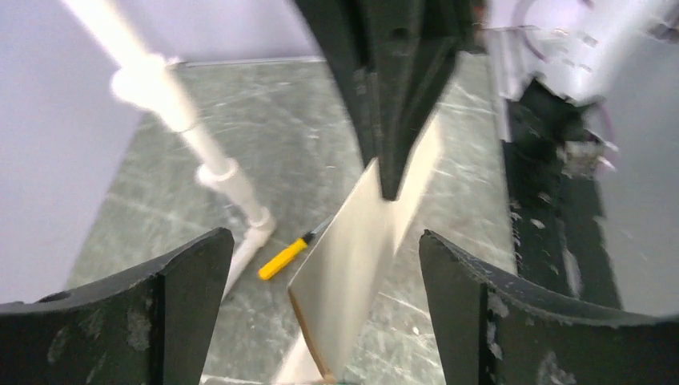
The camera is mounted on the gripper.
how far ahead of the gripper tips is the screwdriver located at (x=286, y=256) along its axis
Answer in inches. It's 6.8 inches.
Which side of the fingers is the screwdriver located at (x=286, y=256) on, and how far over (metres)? About 0.074 metres left.
